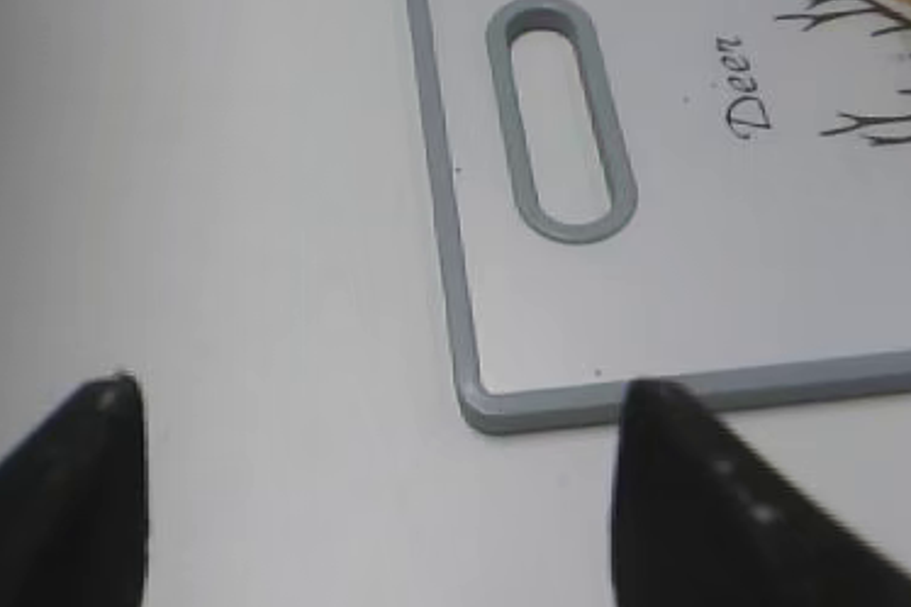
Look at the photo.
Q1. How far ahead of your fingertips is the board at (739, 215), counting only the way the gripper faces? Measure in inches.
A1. About 9.9 inches, forward only.

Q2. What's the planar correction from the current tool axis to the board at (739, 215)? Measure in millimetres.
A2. You'd move 121 millimetres right and 83 millimetres down.

